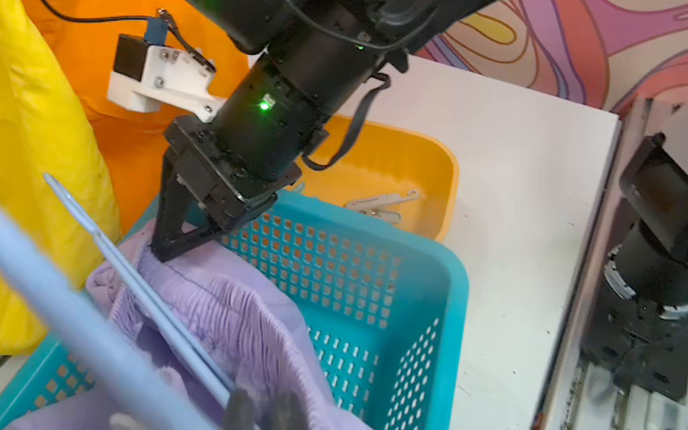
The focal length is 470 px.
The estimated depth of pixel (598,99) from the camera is 727 millimetres.
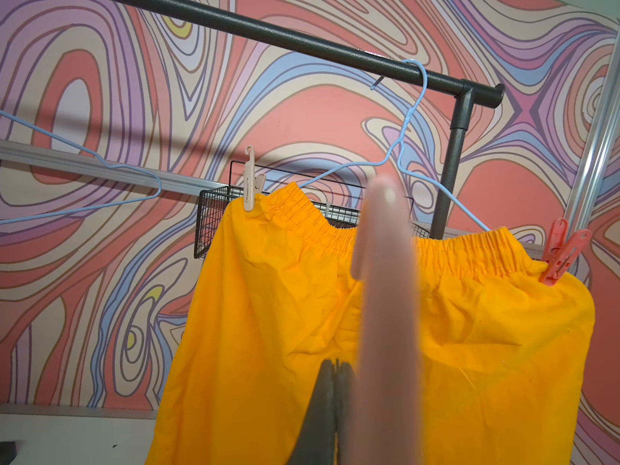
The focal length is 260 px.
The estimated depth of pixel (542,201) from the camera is 570 millimetres.
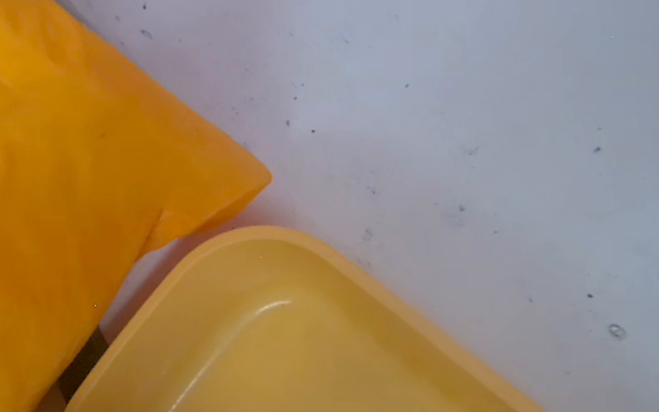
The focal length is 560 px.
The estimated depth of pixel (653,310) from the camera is 268 millimetres.
